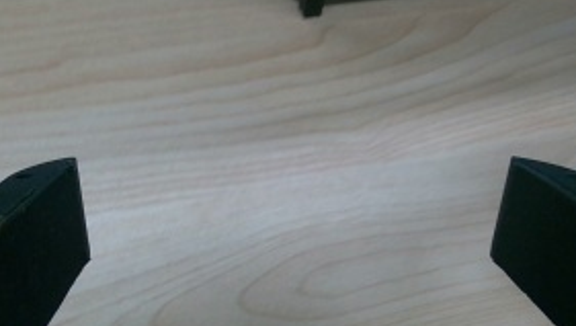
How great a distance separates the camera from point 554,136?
0.317 m

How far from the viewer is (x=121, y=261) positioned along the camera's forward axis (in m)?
0.237

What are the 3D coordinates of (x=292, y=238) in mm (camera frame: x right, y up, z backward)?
(2, -44, -258)

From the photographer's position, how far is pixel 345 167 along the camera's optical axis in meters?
0.286

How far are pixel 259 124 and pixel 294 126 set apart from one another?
0.076 ft

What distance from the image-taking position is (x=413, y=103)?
0.319 meters

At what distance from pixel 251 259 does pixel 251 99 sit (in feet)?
0.372

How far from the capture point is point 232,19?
1.125ft

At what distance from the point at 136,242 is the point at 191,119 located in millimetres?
90

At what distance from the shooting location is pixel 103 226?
24.6 cm

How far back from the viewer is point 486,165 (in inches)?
11.76

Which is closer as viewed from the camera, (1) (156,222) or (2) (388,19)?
(1) (156,222)

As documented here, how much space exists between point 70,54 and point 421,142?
252 millimetres

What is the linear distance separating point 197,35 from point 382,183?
0.173m

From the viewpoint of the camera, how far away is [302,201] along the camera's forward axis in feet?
0.886

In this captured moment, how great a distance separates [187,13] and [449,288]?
0.873 feet

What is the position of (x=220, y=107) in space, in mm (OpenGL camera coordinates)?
(-46, 37, -299)

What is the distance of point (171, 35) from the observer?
1.077ft

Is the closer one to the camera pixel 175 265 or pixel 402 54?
pixel 175 265

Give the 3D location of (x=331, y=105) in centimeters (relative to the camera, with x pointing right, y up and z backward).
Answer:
(2.9, 3.9, -31.0)
